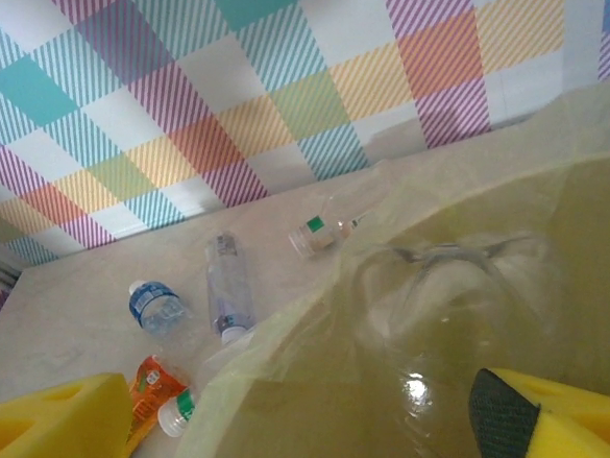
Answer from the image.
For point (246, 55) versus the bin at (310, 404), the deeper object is point (246, 55).
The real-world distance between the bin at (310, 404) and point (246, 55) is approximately 18.5 in.
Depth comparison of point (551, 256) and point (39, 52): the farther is point (39, 52).
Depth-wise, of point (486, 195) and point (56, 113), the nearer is point (486, 195).
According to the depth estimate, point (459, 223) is 5.7 in from the camera.
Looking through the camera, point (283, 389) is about 5.5 in away.
